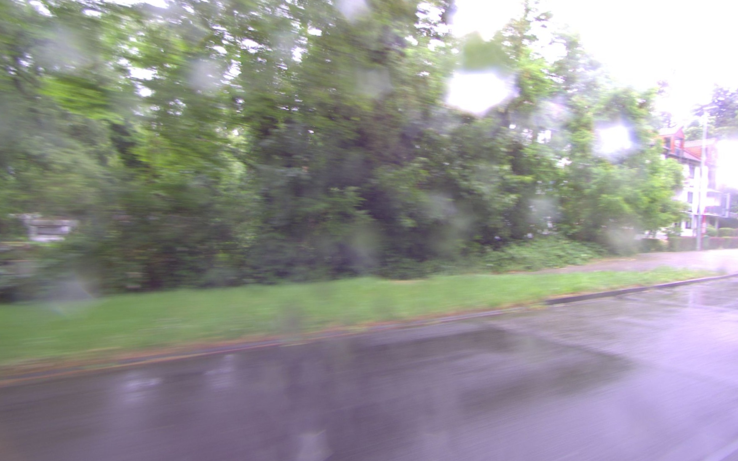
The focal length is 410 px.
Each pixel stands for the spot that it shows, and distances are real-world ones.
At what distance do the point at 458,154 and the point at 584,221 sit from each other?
849 centimetres

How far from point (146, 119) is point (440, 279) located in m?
9.93

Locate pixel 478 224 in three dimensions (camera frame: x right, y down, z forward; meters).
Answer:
(4.77, -0.25, 18.20)

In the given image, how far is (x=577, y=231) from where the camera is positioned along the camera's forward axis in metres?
20.2

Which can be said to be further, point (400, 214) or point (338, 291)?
point (400, 214)

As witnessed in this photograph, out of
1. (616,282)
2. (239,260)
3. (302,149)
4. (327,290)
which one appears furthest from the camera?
(239,260)

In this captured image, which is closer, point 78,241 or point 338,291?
point 338,291

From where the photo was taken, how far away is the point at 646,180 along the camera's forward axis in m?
19.3

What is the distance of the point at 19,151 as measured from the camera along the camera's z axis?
21.9 meters

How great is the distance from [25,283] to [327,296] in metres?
10.2

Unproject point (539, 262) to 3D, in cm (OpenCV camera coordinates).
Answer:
(653, 116, 1610)

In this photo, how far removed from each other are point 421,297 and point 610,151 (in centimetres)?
1600

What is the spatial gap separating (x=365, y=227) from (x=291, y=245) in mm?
4642

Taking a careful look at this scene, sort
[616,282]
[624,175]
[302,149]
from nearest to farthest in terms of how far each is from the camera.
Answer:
[616,282] → [302,149] → [624,175]

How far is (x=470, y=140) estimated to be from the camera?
16019 millimetres

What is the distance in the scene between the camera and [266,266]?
1313 cm

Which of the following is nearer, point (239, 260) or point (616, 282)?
point (616, 282)

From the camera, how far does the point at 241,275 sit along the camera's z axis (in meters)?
12.7

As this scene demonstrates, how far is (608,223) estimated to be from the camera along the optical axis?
20.0 metres

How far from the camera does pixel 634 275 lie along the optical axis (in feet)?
35.0

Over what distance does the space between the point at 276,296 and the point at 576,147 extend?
1768 cm

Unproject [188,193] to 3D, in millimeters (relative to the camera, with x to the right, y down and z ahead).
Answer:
(-5500, -1078, 12478)

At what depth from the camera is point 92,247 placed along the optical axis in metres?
11.5
